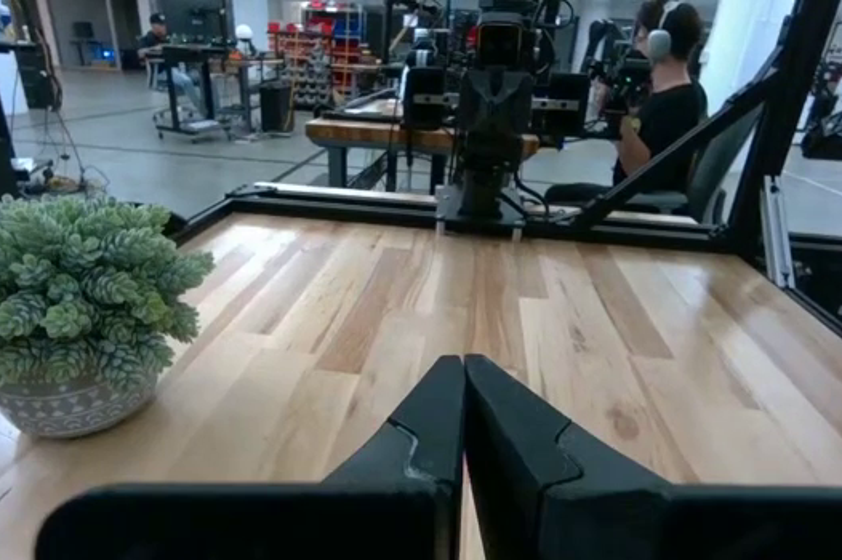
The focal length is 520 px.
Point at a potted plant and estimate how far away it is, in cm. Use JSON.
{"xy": [53, 306], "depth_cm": 27.5}
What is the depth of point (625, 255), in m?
0.69
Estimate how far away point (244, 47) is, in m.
5.02
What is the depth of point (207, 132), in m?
5.28
